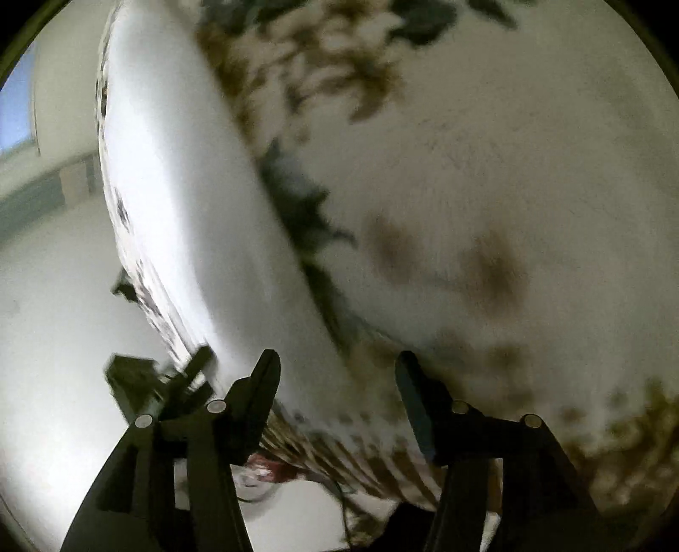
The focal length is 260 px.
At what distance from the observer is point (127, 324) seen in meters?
1.393

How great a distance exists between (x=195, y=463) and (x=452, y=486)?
0.215 ft

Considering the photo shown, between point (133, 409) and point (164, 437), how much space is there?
0.244 metres

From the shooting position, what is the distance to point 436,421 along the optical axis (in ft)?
0.218

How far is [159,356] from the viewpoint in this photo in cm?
147.9

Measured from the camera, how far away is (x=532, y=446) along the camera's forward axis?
48 millimetres

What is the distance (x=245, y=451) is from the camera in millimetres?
67

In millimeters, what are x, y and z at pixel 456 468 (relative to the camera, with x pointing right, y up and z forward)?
(30, -47, 50)

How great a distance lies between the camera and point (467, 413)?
0.222ft

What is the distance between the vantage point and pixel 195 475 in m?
0.045

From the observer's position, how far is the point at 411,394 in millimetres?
86

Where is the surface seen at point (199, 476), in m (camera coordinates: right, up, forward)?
(-0.035, -0.048, 0.045)

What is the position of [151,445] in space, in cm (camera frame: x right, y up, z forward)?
(-5.5, -4.7, 5.0)

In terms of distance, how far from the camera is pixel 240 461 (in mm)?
63
